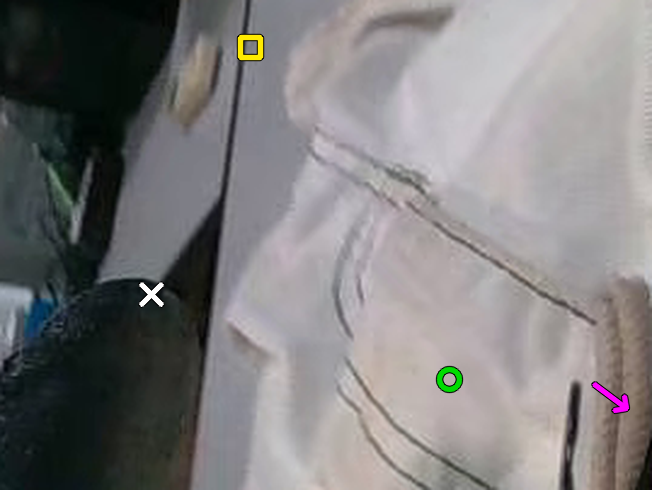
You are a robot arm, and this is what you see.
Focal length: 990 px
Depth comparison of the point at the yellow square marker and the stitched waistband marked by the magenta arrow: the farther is the point at the yellow square marker.
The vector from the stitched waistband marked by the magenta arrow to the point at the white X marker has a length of 46 mm.
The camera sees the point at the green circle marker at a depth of 158 mm.
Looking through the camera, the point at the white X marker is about 98 mm away.
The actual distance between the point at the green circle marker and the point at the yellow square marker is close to 648 mm.
